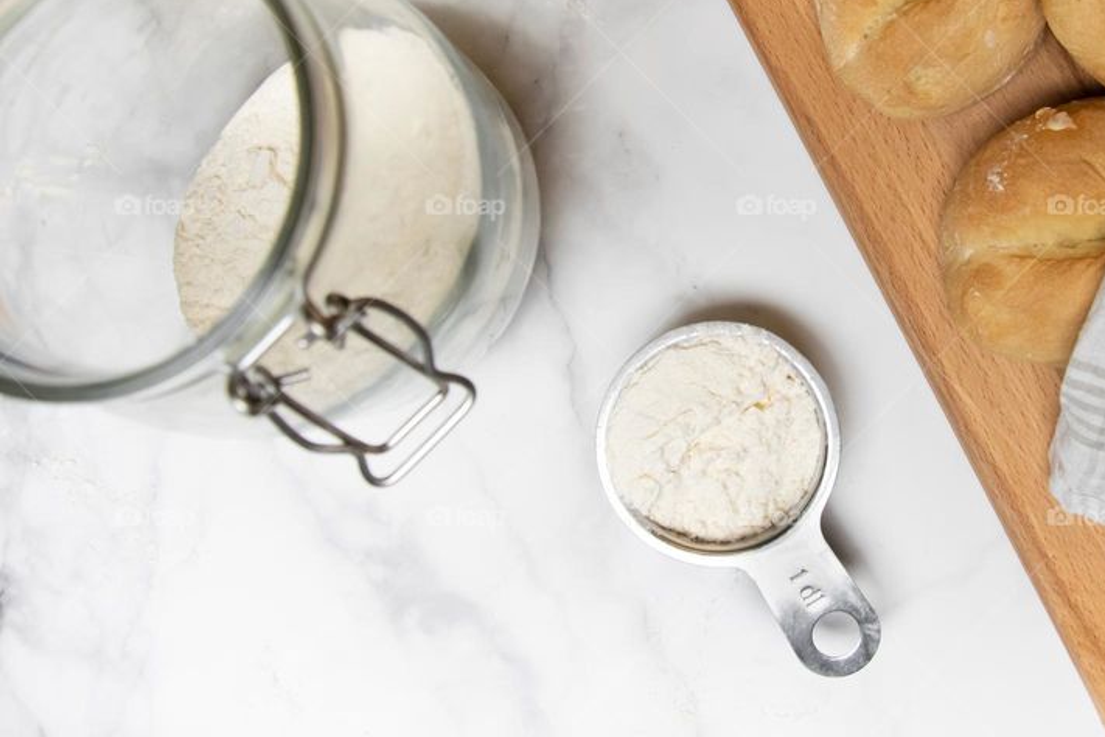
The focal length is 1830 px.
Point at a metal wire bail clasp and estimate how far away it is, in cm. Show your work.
Location: (341, 440)
Edges: (229, 378), (474, 400)
Apparent size = √((474 - 229)² + (400 - 378)²) = 246 px
Actual size ≈ 5.2 cm
Distance = focal length × actual size / apparent size = 1830 × 5.2 / 246 = 38.7 cm
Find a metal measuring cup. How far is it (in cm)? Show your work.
Location: (779, 546)
Edges: (658, 338), (854, 670)
Apparent size = √((854 - 658)² + (670 - 338)²) = 386 px
Actual size ≈ 10.6 cm
Distance = focal length × actual size / apparent size = 1830 × 10.6 / 386 = 50.3 cm
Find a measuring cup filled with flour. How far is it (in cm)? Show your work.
Location: (738, 478)
Edges: (655, 341), (857, 670)
Apparent size = √((857 - 655)² + (670 - 341)²) = 386 px
Actual size ≈ 10.7 cm
Distance = focal length × actual size / apparent size = 1830 × 10.7 / 386 = 50.7 cm
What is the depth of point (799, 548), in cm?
50.3
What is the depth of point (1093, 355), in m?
0.477
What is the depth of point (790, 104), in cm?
51.3
